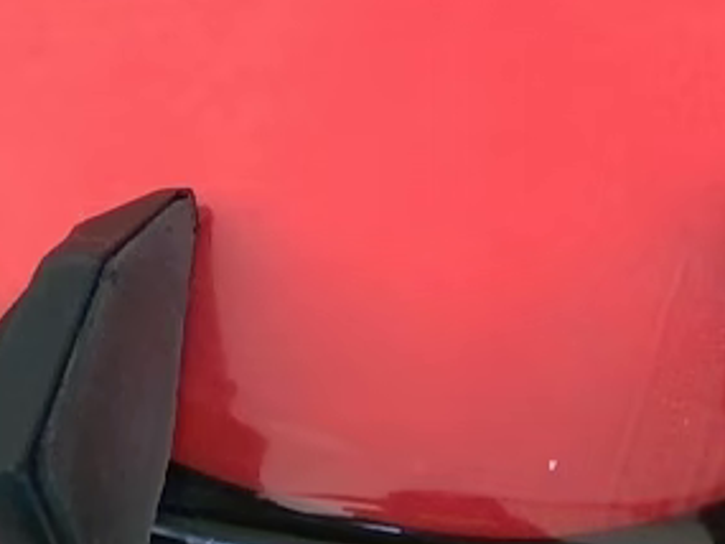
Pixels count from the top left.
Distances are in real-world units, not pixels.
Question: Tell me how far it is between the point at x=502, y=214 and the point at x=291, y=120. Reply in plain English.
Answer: approx 1.3 inches

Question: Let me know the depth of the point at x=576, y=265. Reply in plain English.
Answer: The camera is 5.1 inches from the point at x=576, y=265.

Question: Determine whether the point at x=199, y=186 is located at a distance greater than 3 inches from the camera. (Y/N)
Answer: Y.

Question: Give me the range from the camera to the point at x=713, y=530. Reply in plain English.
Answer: Close to 4.6 inches.

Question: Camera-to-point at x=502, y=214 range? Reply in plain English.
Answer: 5.2 inches or so.

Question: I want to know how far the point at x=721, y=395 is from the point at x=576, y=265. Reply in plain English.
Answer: About 0.9 inches.

